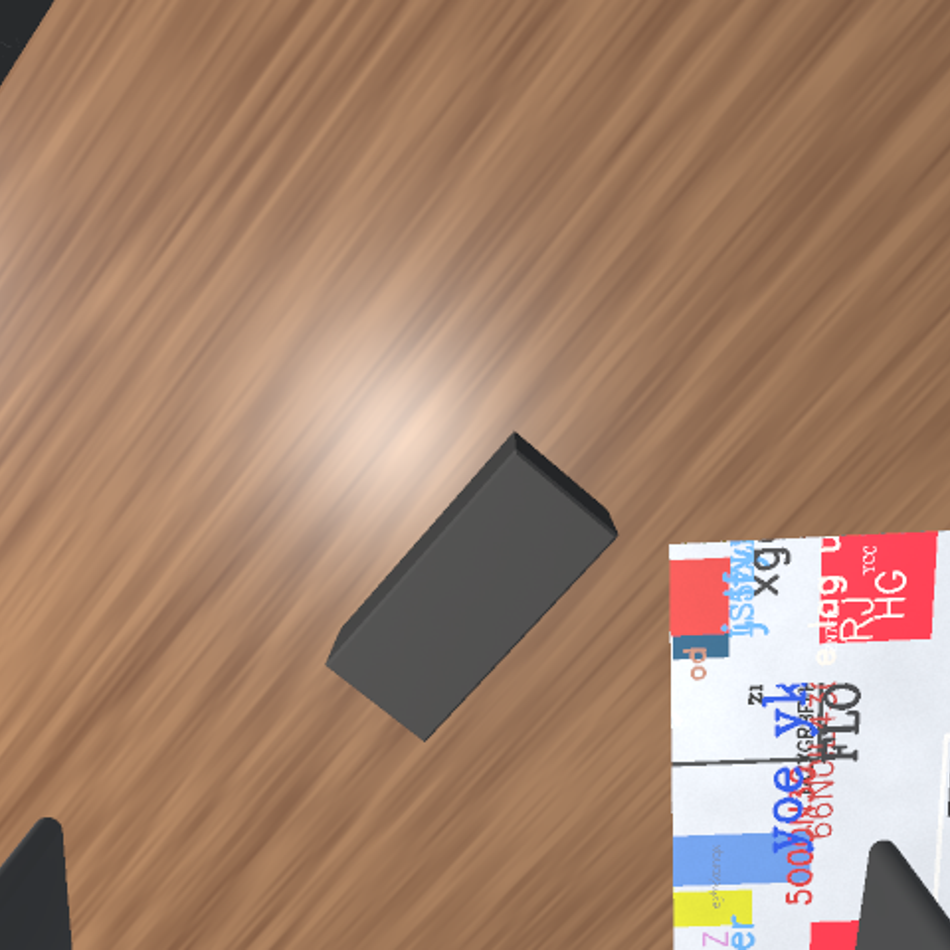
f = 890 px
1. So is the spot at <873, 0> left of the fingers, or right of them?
Right.
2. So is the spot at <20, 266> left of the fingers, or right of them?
Left.
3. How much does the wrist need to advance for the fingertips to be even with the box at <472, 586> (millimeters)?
Approx. 89mm.
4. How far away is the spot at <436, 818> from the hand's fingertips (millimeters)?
Approx. 131mm.
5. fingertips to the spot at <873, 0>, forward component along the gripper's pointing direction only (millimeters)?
Approx. 108mm.
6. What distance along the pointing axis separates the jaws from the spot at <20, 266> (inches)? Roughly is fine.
Approx. 5in.
